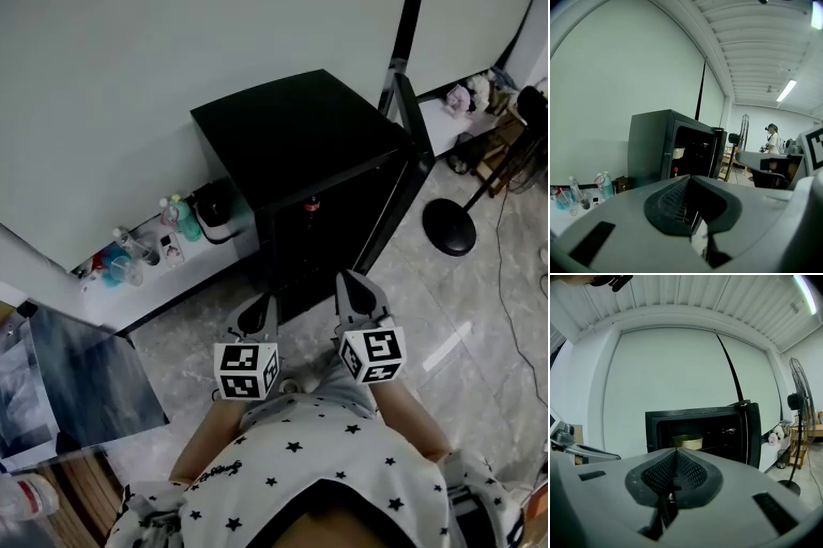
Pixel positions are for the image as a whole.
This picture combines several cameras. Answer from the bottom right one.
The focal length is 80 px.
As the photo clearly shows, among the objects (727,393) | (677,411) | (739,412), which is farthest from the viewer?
(727,393)

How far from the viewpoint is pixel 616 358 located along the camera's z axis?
77.4 centimetres

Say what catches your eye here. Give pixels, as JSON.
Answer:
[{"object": "fridge door", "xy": [753, 432]}, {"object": "container", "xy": [686, 441]}]

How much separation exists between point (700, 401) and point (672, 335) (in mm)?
1192

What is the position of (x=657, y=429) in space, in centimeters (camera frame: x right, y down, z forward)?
(-9.3, 5.8, 24.5)

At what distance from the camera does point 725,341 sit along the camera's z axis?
4.002 feet

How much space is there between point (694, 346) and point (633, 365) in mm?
929

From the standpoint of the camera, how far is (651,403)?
2.606 feet

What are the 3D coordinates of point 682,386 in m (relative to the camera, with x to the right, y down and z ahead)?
(-0.036, -0.283, 0.897)

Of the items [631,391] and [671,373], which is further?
[671,373]

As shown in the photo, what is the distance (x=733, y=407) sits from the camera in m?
0.301

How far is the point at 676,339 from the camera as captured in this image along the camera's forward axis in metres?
1.003

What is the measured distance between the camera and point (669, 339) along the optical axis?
981 millimetres

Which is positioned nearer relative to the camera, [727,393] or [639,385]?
[639,385]

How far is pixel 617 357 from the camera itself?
779 mm

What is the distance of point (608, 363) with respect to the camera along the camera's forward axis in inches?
28.32

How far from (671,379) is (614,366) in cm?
86.1

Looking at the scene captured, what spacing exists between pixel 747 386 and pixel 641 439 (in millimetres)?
1617
